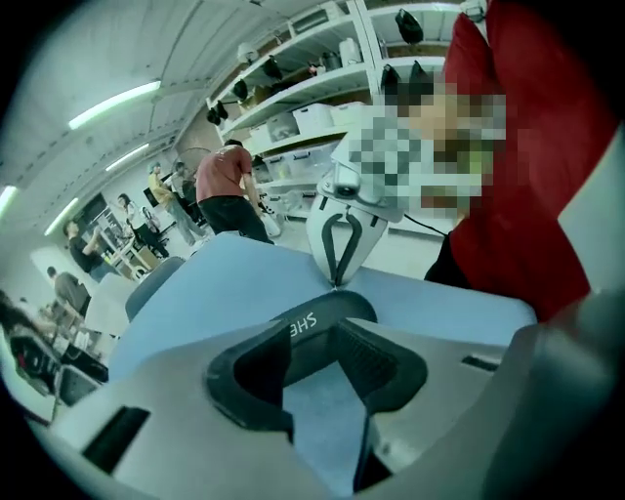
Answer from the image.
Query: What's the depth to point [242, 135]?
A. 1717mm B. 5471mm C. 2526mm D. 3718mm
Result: A. 1717mm
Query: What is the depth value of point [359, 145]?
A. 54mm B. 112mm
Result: B. 112mm
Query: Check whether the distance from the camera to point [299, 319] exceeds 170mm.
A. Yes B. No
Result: B. No
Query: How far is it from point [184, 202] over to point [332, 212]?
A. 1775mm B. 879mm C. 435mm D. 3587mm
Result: D. 3587mm
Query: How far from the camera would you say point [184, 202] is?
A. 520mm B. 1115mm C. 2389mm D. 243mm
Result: C. 2389mm
